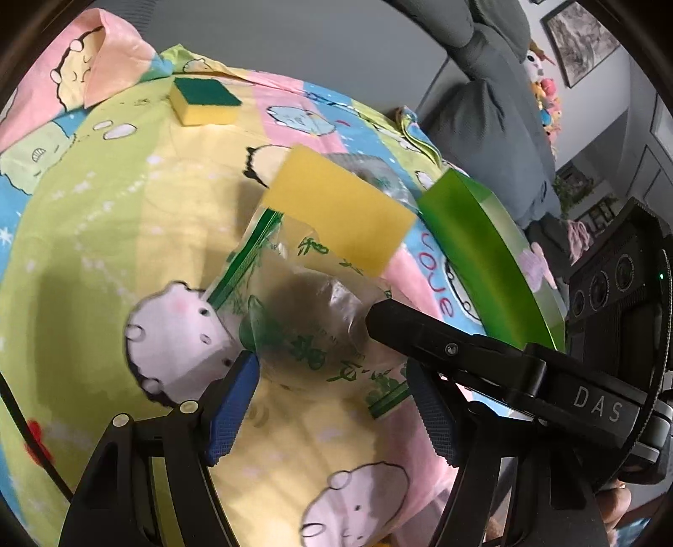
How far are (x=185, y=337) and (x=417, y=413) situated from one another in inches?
6.11

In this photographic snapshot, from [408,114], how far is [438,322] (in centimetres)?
58.6

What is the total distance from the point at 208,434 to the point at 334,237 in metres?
0.128

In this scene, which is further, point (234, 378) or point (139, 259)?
point (139, 259)

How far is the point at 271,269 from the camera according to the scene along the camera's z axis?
3.89 inches

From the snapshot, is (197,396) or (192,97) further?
(192,97)

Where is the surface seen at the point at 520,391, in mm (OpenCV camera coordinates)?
(51, 28, 53)

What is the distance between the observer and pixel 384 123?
0.510 m

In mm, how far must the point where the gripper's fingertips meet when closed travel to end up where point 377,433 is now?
61

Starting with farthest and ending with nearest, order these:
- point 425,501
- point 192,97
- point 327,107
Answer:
point 327,107, point 192,97, point 425,501

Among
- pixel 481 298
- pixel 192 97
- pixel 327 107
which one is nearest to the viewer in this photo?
pixel 192 97

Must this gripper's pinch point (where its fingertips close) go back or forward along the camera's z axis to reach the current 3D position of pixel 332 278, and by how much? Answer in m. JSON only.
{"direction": "back", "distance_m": 0.030}

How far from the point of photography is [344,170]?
147mm

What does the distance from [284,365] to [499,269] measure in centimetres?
24.7

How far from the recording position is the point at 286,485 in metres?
0.100

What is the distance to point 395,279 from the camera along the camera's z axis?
21.7 centimetres

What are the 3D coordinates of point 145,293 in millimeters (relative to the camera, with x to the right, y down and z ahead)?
(-101, 3, 113)

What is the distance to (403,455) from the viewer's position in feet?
0.458

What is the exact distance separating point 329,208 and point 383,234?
0.041 metres

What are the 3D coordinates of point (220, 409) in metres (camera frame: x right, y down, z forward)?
(-0.037, 0.039, 0.071)

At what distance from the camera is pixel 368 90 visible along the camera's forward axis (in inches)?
19.52

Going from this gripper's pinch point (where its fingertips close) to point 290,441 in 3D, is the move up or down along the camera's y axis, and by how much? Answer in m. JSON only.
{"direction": "down", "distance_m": 0.043}

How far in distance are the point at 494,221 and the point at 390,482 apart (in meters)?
0.438

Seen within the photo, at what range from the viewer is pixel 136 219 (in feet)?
0.419

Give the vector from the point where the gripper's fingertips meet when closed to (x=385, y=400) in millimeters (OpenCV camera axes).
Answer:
(30, 29, 6)

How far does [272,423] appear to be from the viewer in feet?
0.377

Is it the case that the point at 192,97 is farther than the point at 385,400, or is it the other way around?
the point at 192,97
